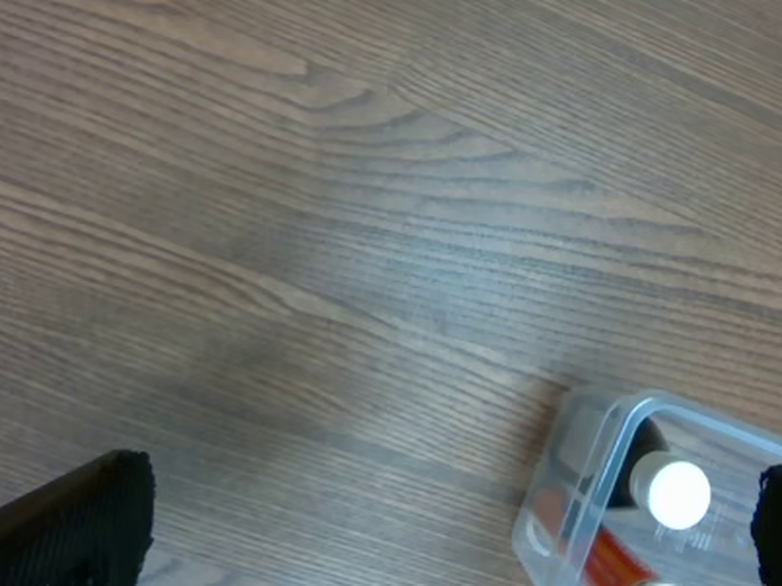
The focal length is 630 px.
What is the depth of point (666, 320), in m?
0.401
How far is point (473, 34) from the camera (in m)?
0.381
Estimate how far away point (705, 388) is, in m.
0.406
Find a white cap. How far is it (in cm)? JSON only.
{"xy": [672, 489], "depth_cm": 27.5}
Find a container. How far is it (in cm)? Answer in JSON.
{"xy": [607, 431], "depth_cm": 32.4}
